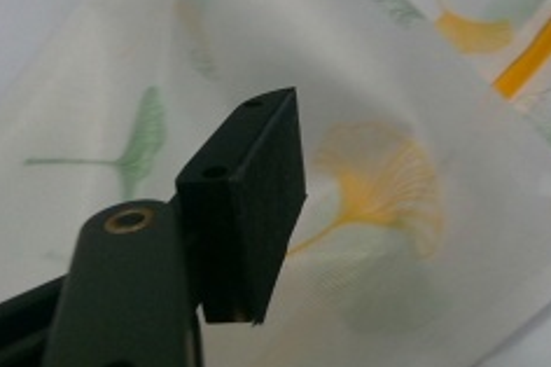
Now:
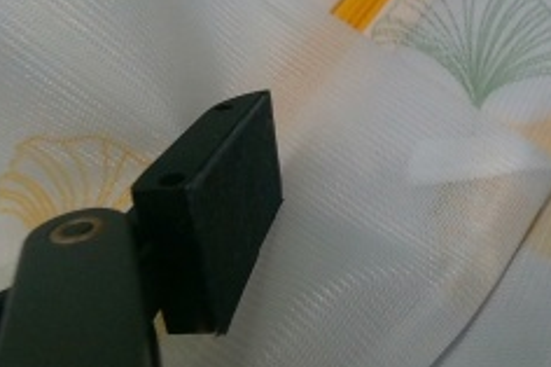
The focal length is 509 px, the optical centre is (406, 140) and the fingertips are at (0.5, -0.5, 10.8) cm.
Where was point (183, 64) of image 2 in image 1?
[411, 107]
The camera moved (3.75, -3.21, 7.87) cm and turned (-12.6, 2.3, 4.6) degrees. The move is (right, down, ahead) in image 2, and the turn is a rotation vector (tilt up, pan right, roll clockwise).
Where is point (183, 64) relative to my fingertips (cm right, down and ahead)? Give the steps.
Match in image 1: (411, 107)
Lens distortion: small
Corrected for the turn = (411, 107) rotated by (12.6, -2.3, -4.6) degrees = (383, -8)
Shift in x = 383 - 183 = 200 px
Pixels from centre = 383 - 406 = -23 px
Depth = (focal length * move right - pixels from centre * move ahead) / shift = (509 * 3.75 - (-23) * 7.87) / 200 = (1908.75 - (-181.01)) / 200 = 2089.76 / 200 = 10.4 cm
Right of the camera = (x - centre x) * depth / focal length = (183 - 406) * 10.4 / 509 = -4.6 cm
Down from the camera = (y - centre y) * depth / focal length = (64 - 140) * 10.4 / 509 = -1.6 cm
From the fingertips = (right, down, depth) - fingertips = (-4.6, -1.6, 10.4) - (0.5, -0.5, 10.8) = (-5.1, -1.1, -0.4) cm
Is that point where the fingertips would close? no
